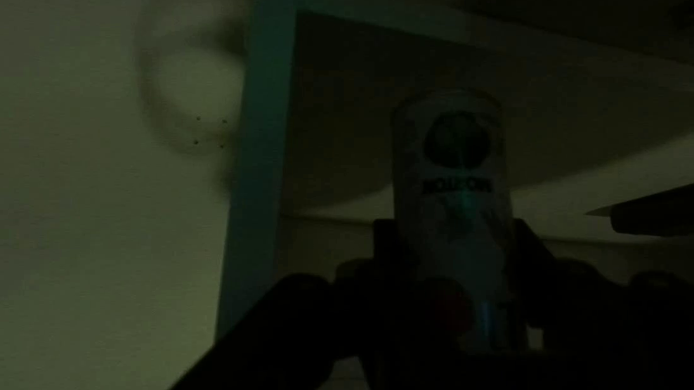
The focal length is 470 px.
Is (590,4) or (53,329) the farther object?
(53,329)

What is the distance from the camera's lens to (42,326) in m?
0.535

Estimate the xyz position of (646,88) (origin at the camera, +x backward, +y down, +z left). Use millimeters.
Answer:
(-178, -42, -118)

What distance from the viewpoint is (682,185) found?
309mm

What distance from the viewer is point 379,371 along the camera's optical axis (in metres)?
0.107

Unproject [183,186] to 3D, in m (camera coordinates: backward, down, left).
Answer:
(-0.550, -0.011, 0.189)

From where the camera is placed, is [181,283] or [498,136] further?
[181,283]

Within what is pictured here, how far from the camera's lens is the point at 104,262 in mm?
543

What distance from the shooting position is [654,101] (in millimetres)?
189

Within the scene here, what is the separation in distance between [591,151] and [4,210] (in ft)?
1.817

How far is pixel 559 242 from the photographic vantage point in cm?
59.3

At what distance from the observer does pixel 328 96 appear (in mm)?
196

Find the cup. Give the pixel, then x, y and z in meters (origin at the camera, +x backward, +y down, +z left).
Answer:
[450,151], at (-0.145, -0.014, -0.033)

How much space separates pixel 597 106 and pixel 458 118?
88 millimetres

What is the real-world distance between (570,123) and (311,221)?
0.343 meters

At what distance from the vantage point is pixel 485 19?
157 mm

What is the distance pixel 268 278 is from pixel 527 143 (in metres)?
0.172

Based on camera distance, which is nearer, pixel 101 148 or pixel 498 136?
pixel 498 136
